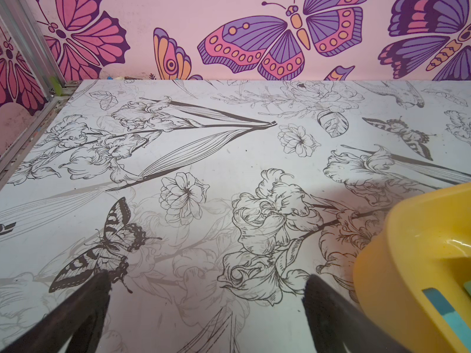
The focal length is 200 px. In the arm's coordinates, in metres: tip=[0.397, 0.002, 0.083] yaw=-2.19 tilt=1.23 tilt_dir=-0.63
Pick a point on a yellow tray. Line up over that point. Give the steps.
Yellow tray: at (435, 248)
Spot straight below the gripper: (210, 318)
Gap right in the image ~ 0.208 m
Gap up in the image ~ 0.048 m
Image right, in the arm's axes = (cos(yaw), sin(yaw)) = (cos(-2.19), sin(-2.19)) = (-0.580, -0.814)
Image up, in the arm's axes = (-sin(yaw), cos(yaw)) = (0.814, -0.580)
Move = gap right * image right + gap up * image up = 0.208 * (-0.580, -0.814) + 0.048 * (0.814, -0.580) = (-0.082, -0.197) m
New position = tip + move = (0.397, 0.002) + (-0.082, -0.197) = (0.315, -0.195) m
Length of the move = sqrt((-0.082)**2 + (-0.197)**2) = 0.213 m
Lined up before moving (within 0.02 m)? 0.213 >= 0.02, so no
